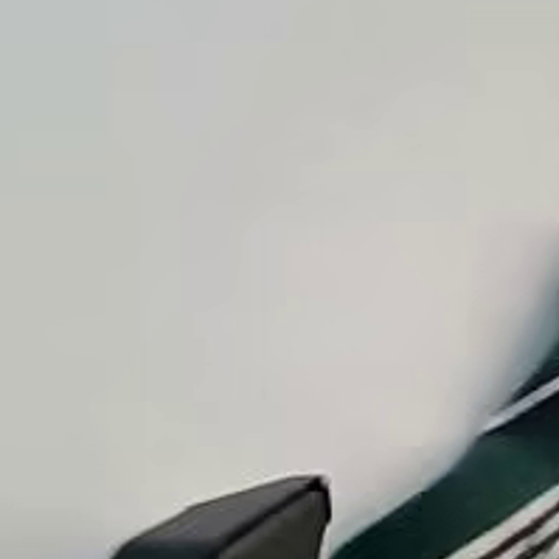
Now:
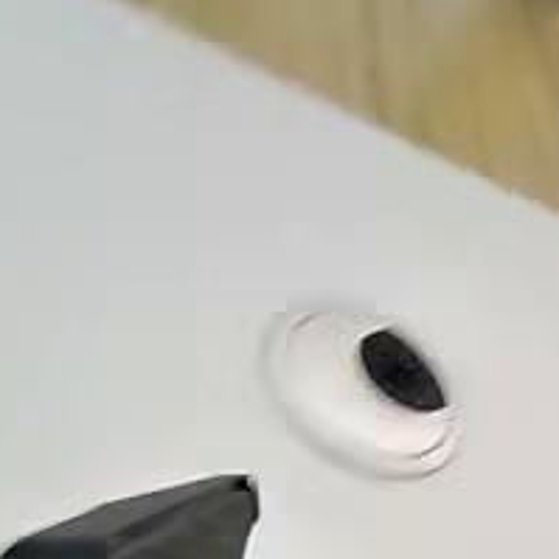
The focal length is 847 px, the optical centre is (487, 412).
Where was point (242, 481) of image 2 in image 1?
on the gripper
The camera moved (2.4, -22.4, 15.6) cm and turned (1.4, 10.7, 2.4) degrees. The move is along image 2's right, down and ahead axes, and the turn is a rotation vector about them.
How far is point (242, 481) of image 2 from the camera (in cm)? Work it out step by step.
Same point in image 1: it moves with the camera, so can't triangulate
Estimated depth ≈ 9.9 cm
